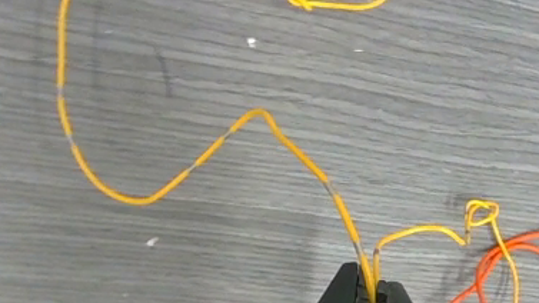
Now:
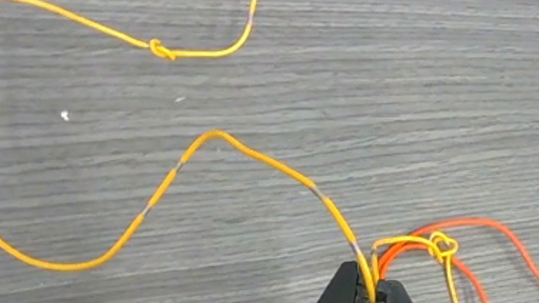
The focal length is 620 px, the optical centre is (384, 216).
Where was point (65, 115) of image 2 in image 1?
[251, 42]
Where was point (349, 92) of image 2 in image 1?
[518, 80]
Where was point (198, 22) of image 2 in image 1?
out of view
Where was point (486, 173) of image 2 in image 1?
out of view
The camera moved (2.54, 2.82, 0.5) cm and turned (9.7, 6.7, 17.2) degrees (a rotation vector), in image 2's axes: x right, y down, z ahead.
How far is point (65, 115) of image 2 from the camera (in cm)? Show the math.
In image 1: (251, 42)
Lens distortion: small
Without the rotation = (251, 42) rotated by (-9.7, -6.7, -17.2) degrees = (148, 203)
Shift in y = 203 - 115 = 88 px
Pixels from centre = 203 - 216 = -13 px
Depth = (focal length × move down - pixels from centre × move ahead) / shift = (620 × 2.82 - (-13) × 0.5) / 88 = (1748.4 - (-6.5)) / 88 = 1754.9 / 88 = 19.9 cm
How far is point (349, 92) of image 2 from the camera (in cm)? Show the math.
In image 1: (518, 80)
Lens distortion: small
Without the rotation = (518, 80) rotated by (-9.7, -6.7, -17.2) degrees = (413, 165)
Shift in y = 165 - 92 = 73 px
Pixels from centre = 165 - 216 = -51 px
Depth = (focal length × move down - pixels from centre × move ahead) / shift = (620 × 2.82 - (-51) × 0.5) / 73 = (1748.4 - (-25.5)) / 73 = 1773.9 / 73 = 24.3 cm
